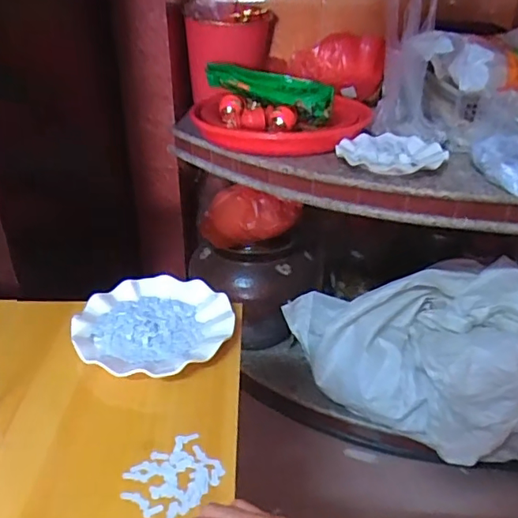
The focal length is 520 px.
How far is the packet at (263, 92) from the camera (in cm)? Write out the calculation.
Endpoints: (205, 73), (332, 105)
Actual span ≈ 25.7 cm
Span in pixels = √((332 - 205)² + (105 - 73)²) = 131 px
Depth = focal length · actual span / span in pixels = 520 · 25.7 / 131 = 102.0 cm
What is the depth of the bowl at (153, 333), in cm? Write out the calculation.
Endpoints: (70, 324), (235, 324)
Actual span ≈ 20.0 cm
Span in pixels = 235 - 70 = 165 px
Depth = focal length · actual span / span in pixels = 520 · 20.0 / 165 = 63.0 cm
